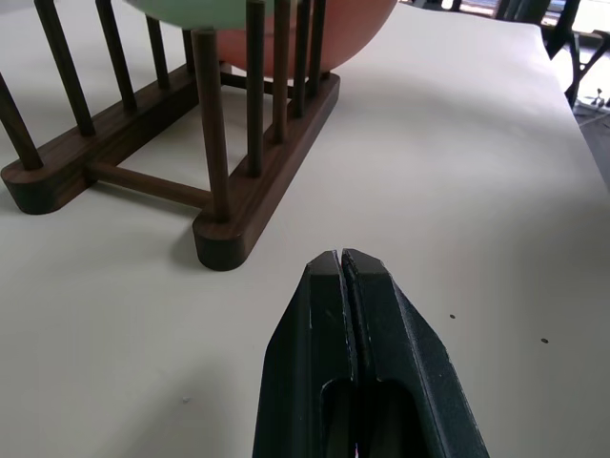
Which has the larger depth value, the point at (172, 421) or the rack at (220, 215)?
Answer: the rack at (220, 215)
